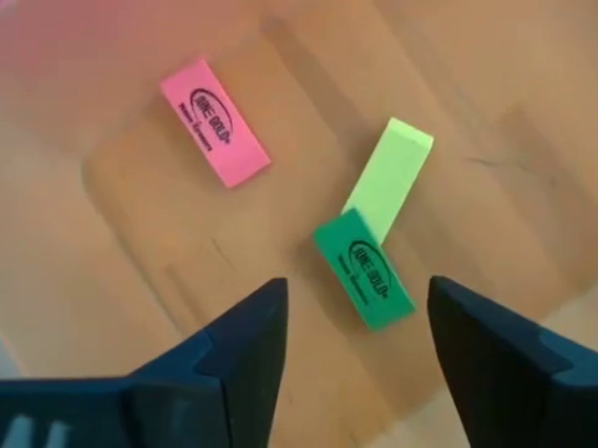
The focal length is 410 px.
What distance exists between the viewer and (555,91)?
16.0 centimetres

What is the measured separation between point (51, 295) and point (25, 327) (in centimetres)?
1.7

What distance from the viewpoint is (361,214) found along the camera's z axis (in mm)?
156

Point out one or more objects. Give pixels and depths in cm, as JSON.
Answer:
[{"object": "pink eraser", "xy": [216, 121], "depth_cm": 16.2}, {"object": "green eraser", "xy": [364, 269], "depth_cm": 15.2}, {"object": "yellow-green eraser", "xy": [390, 174], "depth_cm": 15.7}]

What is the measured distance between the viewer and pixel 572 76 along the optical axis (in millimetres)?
160

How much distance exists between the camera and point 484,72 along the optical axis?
163 millimetres

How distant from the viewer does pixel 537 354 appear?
6.2 cm

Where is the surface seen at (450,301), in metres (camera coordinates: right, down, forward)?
(0.034, 0.017, 0.088)

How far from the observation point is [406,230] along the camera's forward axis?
164 millimetres

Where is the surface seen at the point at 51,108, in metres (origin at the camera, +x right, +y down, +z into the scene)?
(-0.104, -0.049, 0.176)

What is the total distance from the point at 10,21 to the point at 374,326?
198mm

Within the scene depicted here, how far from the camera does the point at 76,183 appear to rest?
0.574 ft

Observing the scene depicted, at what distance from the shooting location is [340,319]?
16.6 centimetres

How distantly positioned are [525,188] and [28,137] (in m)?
0.210

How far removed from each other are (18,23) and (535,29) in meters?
0.218
